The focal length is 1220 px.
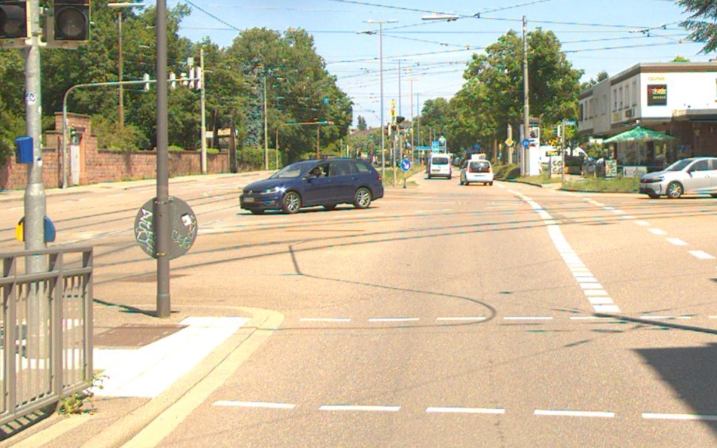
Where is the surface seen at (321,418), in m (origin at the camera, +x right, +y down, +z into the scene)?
(-0.21, 1.11, 7.45)

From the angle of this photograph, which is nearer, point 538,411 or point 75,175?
point 538,411

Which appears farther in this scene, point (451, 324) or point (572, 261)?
point (572, 261)

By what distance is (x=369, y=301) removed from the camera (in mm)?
13353

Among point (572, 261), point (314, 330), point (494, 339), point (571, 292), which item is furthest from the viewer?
point (572, 261)

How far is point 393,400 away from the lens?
8.01 meters

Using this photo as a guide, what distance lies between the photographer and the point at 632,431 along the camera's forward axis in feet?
22.7

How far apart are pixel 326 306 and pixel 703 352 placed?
15.1 feet

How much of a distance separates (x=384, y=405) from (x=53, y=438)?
2041 mm

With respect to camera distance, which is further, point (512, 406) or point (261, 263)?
point (261, 263)

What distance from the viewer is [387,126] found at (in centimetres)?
6557

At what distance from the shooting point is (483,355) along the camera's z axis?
9664 mm

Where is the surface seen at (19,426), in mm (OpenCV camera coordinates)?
(-1884, 1074, 7130)

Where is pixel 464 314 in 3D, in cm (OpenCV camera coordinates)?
(105, 85, 1199)

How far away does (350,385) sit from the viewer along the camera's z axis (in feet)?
28.1

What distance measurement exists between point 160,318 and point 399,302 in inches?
105

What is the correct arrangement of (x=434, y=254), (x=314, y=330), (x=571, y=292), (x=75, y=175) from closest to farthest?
(x=314, y=330) < (x=571, y=292) < (x=434, y=254) < (x=75, y=175)

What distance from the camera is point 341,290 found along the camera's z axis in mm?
14380

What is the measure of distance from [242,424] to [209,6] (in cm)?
4986

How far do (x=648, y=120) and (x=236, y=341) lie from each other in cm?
6780

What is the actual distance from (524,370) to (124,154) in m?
74.5

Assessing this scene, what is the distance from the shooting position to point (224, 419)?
7.40 m

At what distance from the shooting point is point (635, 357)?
9.43 metres
